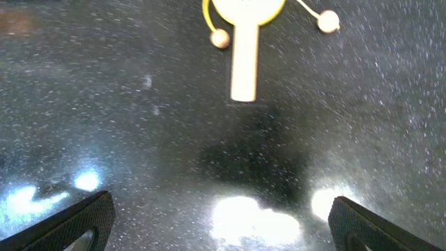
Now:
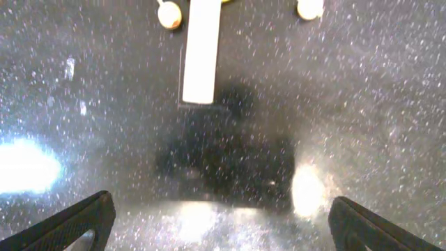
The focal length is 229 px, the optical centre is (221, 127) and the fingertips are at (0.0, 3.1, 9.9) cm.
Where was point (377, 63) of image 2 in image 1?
[391, 62]
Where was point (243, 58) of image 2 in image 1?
[276, 66]
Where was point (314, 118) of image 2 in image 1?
[339, 110]
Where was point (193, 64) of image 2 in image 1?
[238, 71]
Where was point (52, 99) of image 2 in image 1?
[135, 105]
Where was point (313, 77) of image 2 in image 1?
[336, 77]
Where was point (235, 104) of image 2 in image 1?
[271, 102]
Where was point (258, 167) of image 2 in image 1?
[294, 152]
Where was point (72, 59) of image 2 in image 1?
[149, 75]
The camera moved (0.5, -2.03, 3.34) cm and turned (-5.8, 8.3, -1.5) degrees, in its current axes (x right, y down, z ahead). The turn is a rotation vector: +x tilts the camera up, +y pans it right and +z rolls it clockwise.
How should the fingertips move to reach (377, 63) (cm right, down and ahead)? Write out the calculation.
Match in image 1: (391, 62)
Lens distortion: small
Corrected for the turn = (391, 62) rotated by (5.8, -8.3, 1.5) degrees = (350, 47)
Shift in x = 350 - 377 = -27 px
Pixels from centre = 350 - 221 = 129 px
Depth = (focal length * move right - pixels from centre * move ahead) / shift = (229 * 0.5 - 129 * 3.34) / (-27) = (114.5 - 430.86) / (-27) = -316.36 / (-27) = 11.7 cm
Right of the camera = (x - centre x) * depth / focal length = (377 - 221) * 11.7 / 229 = 8.0 cm
Down from the camera = (y - centre y) * depth / focal length = (63 - 127) * 11.7 / 229 = -3.3 cm
Offset = (right, down, depth) - fingertips = (8.0, -3.3, 11.7) - (0.0, 3.1, 9.9) = (8.0, -6.4, 1.8) cm
If I closed now, would that point be between the fingertips? no
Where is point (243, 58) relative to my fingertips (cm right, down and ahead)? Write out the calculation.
Match in image 1: (276, 66)
Lens distortion: small
Corrected for the turn = (276, 66) rotated by (5.8, -8.3, 1.5) degrees = (245, 43)
Shift in y = 43 - 58 = -15 px
Pixels from centre = 43 - 127 = -84 px
Depth = (focal length * move down - pixels from centre * move ahead) / shift = (229 * (-2.03) - (-84) * 3.34) / (-15) = (-464.87 - (-280.56)) / (-15) = -184.31 / (-15) = 12.3 cm
Right of the camera = (x - centre x) * depth / focal length = (243 - 221) * 12.3 / 229 = 1.2 cm
Down from the camera = (y - centre y) * depth / focal length = (58 - 127) * 12.3 / 229 = -3.7 cm
Offset = (right, down, depth) - fingertips = (1.2, -3.7, 12.3) - (0.0, 3.1, 9.9) = (1.2, -6.8, 2.4) cm
If I closed now, would that point be between the fingertips? no
